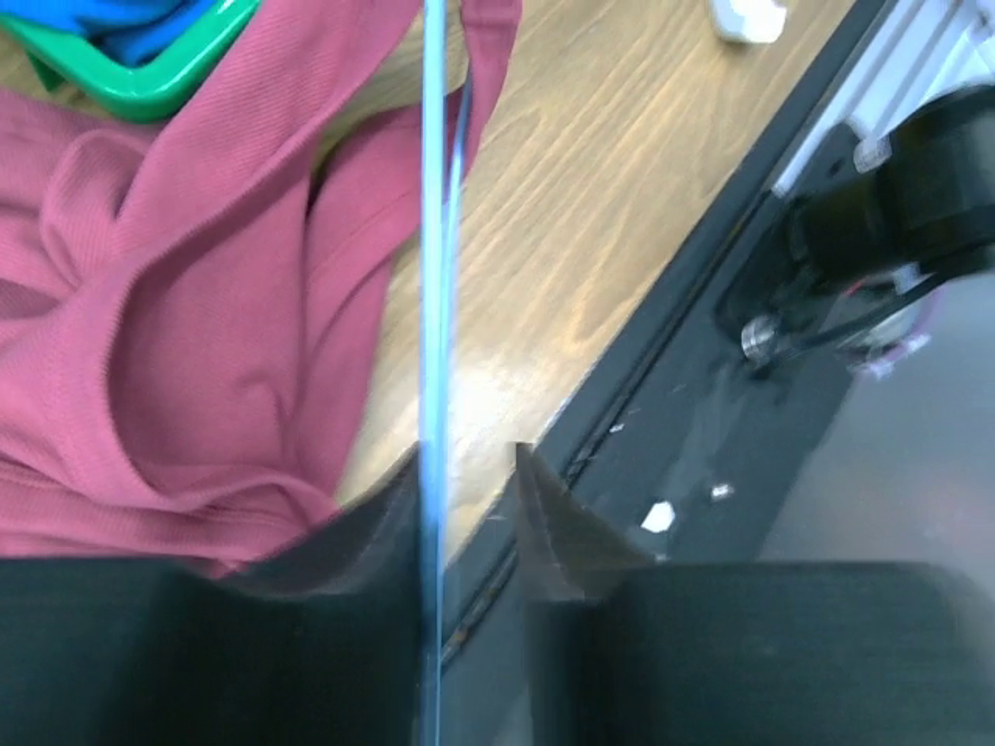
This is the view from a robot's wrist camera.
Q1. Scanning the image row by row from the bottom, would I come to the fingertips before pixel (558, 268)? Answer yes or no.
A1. Yes

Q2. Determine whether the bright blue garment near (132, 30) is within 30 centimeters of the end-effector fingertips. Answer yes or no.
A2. Yes

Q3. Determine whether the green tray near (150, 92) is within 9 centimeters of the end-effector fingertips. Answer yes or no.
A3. No

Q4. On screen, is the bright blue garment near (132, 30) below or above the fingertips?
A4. Above

